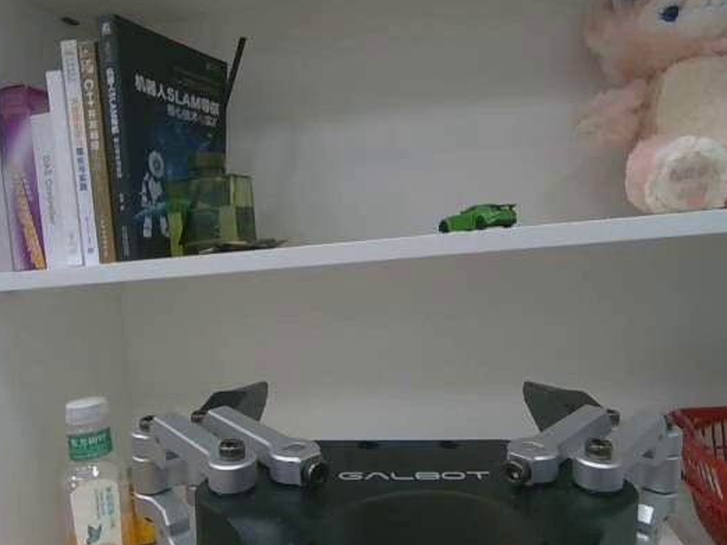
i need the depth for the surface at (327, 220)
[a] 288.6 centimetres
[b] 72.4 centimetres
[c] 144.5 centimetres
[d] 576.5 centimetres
b
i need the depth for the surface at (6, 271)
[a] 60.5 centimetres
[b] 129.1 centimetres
a
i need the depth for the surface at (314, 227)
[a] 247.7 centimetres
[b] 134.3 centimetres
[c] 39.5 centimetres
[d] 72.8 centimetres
d
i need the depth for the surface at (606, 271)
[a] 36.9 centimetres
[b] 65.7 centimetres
b
